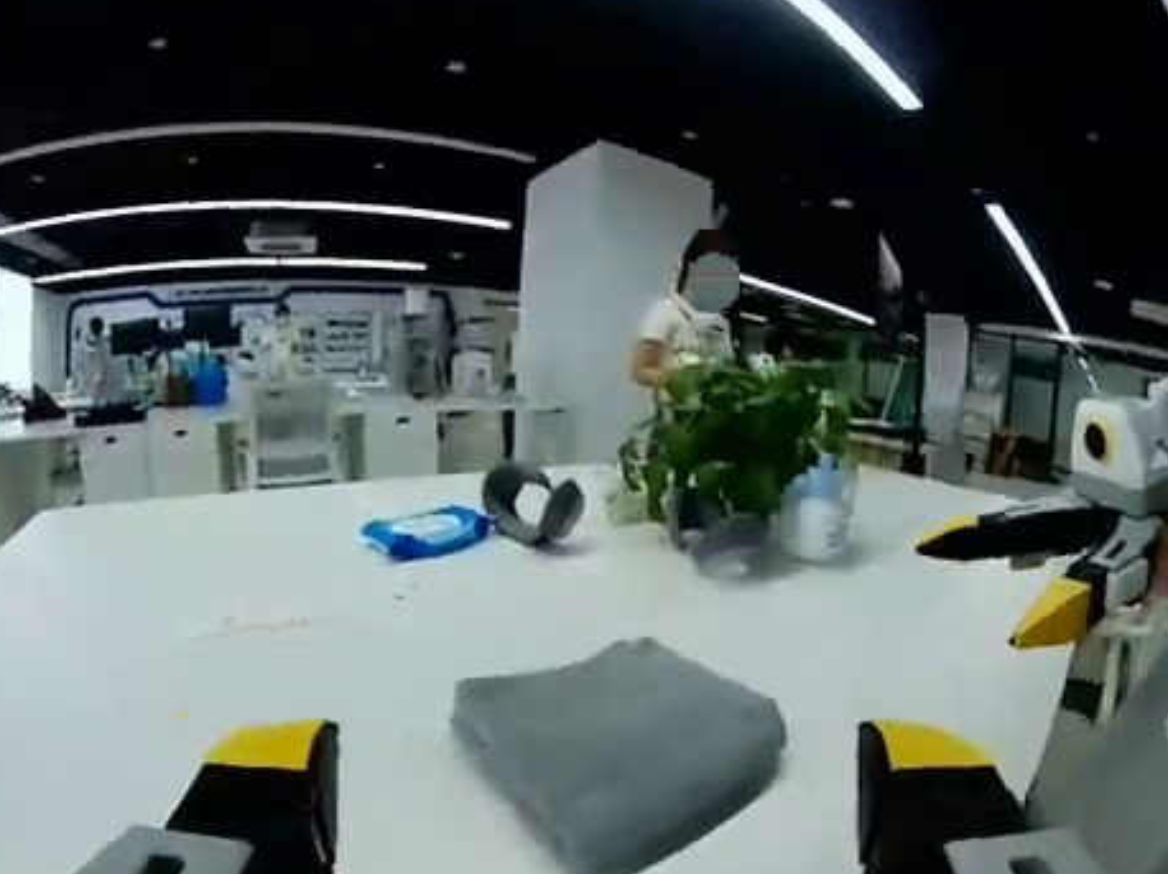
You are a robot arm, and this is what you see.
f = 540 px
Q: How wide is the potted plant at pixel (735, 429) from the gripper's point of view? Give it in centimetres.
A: Around 35.1 cm, I'd say.
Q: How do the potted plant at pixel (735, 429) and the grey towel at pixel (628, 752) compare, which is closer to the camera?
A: That would be the grey towel.
